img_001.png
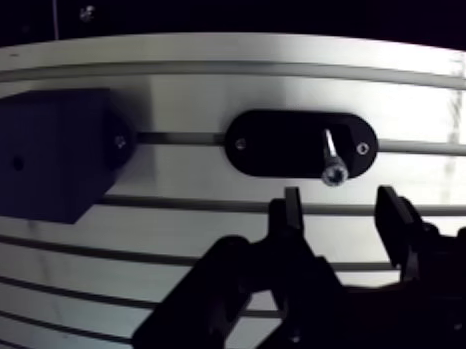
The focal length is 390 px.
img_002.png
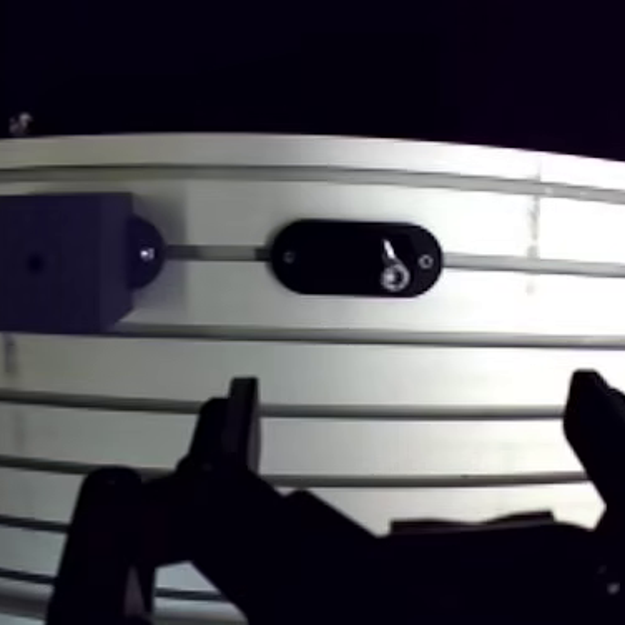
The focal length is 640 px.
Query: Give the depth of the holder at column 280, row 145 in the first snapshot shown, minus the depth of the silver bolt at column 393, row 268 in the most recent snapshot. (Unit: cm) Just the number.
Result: -12.2
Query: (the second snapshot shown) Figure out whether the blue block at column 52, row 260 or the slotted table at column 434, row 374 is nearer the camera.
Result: blue block
